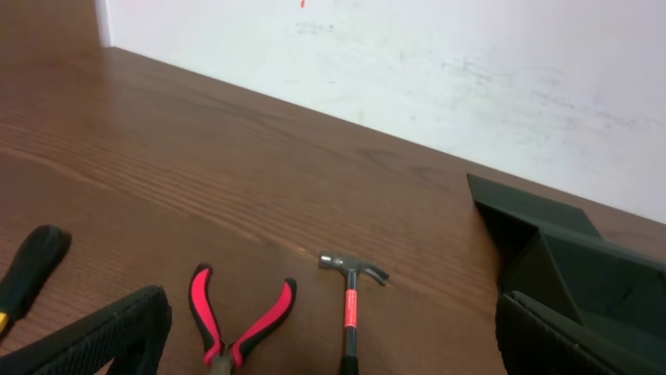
Q1. Check which is nearer my gripper tips — the red-handled pliers or the dark green-handled screwdriver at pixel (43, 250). Answer in a sentence.
A1. Of the red-handled pliers and the dark green-handled screwdriver, the one closer to the gripper's fingertips is the red-handled pliers.

Q2. What advance is still needed to bring the fingertips level with the black-and-red handle at pixel (276, 316), in millimetres? Answer in a sentence.
A2. Along the gripper's pointing direction, the black-and-red handle at pixel (276, 316) lies ahead of the fingertips by 118 mm.

Q3. Is the black-and-red handle at pixel (276, 316) left or right of the robot hand? Answer in a sentence.
A3. With respect to the fingers, the black-and-red handle at pixel (276, 316) is located on the left.

Q4. Teleop question: on the wrist feed, do I drive up or down to aim at the black-and-red handle at pixel (276, 316)? Answer in a sentence.
A4. In the wrist camera frame, the gripper points at the black-and-red handle at pixel (276, 316) by going down.

